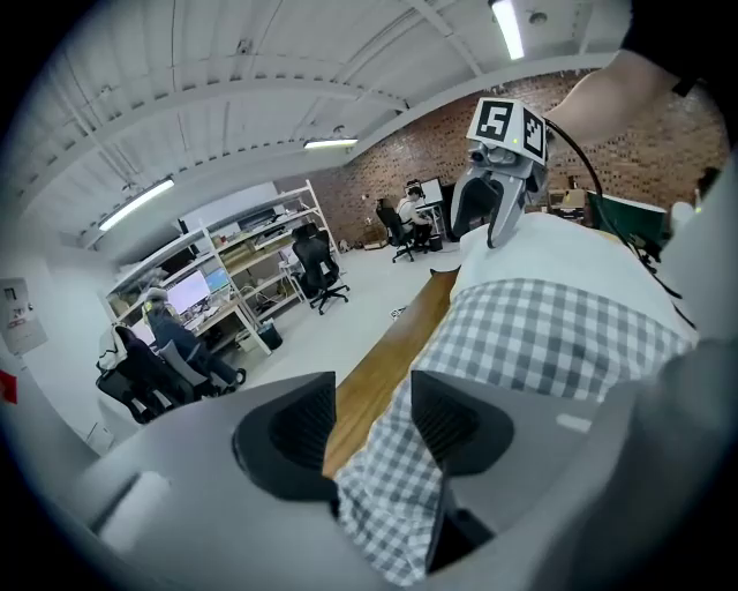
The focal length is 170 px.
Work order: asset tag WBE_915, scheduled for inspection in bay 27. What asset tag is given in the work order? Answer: The asset tag is WBE_915.
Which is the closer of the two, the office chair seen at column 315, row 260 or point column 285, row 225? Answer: office chair seen at column 315, row 260
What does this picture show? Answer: A fisheye view from a gripper shows checkered and white fabric on a wooden surface, with a second gripper above it and people sitting at desks in a large room behind.
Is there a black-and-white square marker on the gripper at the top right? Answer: Yes, there is.
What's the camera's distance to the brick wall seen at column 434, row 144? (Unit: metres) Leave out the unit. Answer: 2.47
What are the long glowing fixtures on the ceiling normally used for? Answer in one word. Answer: Lighting
